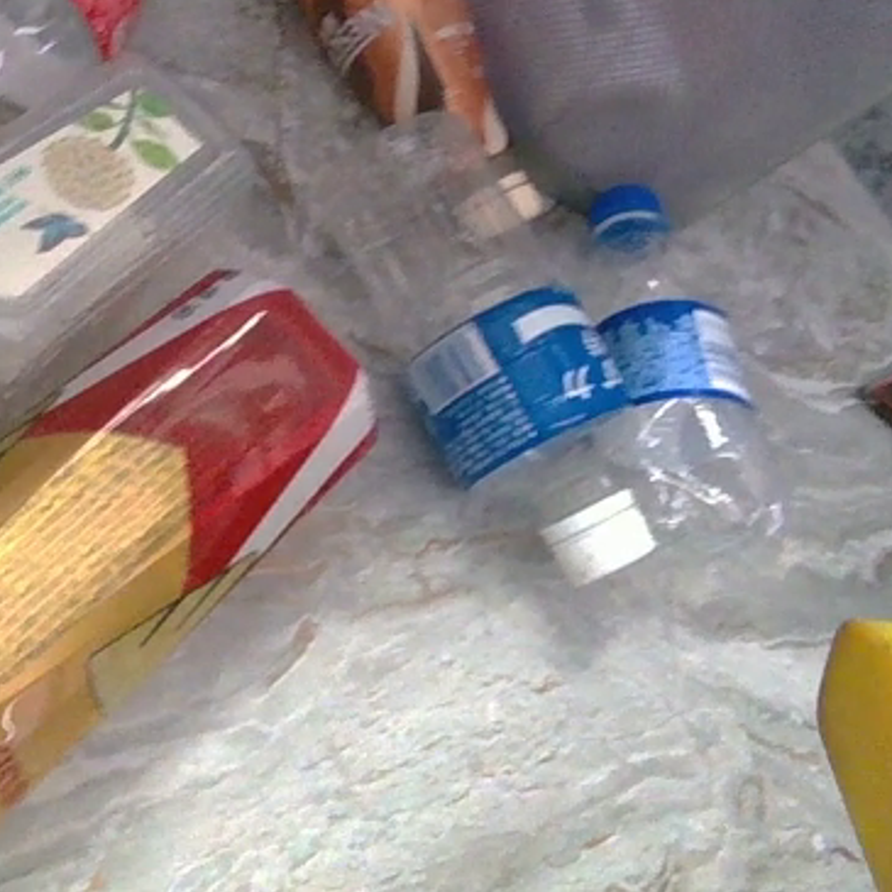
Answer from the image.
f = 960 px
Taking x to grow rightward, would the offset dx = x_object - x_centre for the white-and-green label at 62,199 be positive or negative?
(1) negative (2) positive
1
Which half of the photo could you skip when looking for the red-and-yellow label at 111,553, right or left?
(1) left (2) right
2
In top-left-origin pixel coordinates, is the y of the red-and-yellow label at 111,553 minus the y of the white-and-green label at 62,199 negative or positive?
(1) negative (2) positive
2
